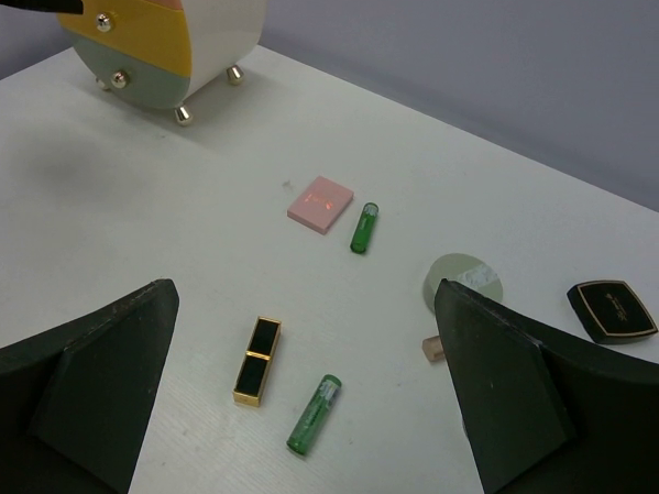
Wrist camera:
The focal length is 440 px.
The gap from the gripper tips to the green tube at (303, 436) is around twenty-five centimetres.
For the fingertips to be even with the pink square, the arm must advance twenty-seven centimetres.
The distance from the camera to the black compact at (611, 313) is forty-four centimetres.
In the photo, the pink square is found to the right of the gripper.
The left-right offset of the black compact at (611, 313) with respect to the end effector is thirty-one centimetres to the right.
